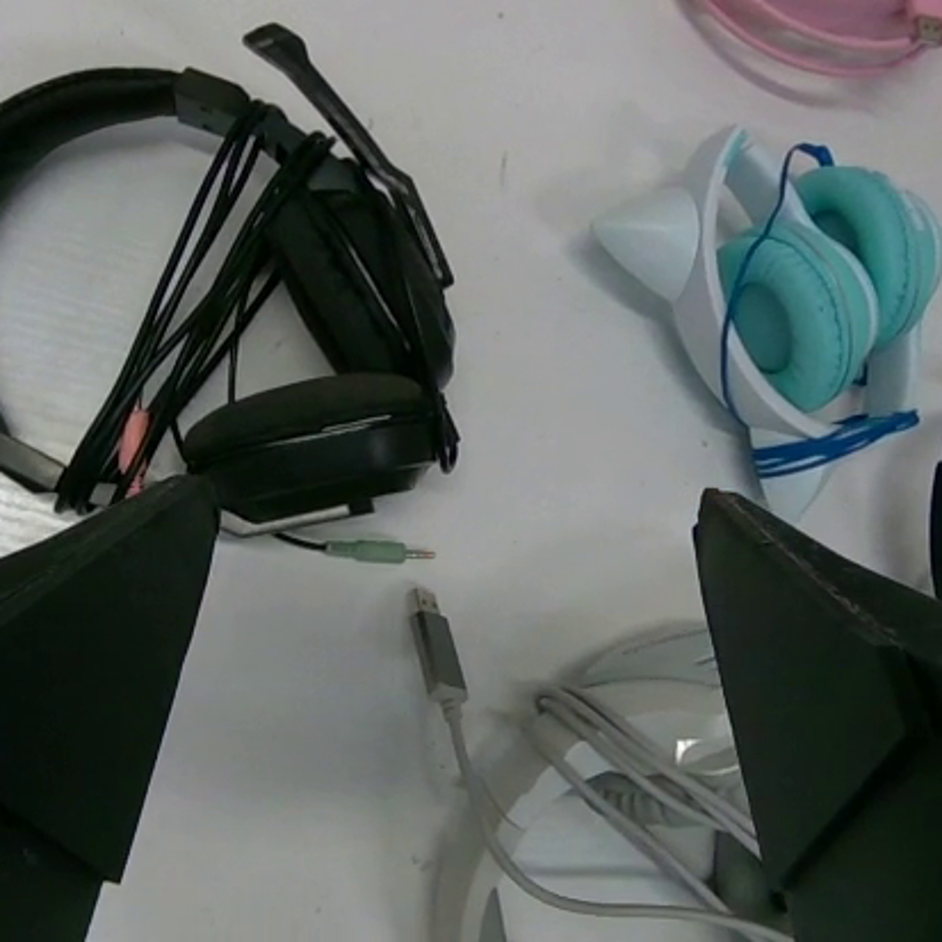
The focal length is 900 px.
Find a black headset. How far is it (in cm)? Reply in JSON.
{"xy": [299, 452], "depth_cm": 28.8}
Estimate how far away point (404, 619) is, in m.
0.363
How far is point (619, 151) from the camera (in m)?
0.441
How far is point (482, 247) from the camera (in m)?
0.403
